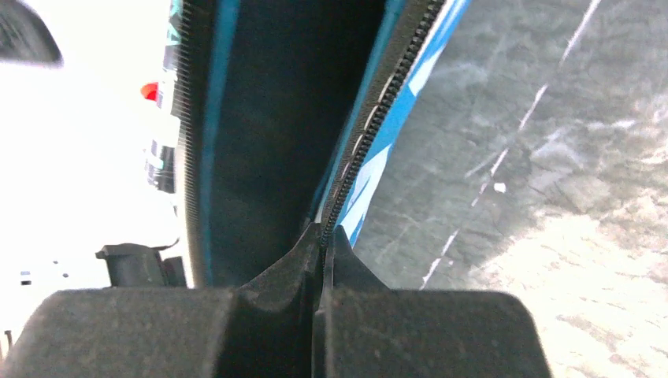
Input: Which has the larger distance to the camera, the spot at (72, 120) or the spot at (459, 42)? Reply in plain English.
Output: the spot at (72, 120)
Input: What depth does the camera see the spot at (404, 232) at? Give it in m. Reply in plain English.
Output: Roughly 0.258 meters.
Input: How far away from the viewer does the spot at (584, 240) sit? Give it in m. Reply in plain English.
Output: 0.177 meters from the camera.
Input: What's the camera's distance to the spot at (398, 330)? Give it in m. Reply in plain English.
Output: Looks like 0.031 meters.
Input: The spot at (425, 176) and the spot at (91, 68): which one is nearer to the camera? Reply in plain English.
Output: The spot at (425, 176) is the nearer one.
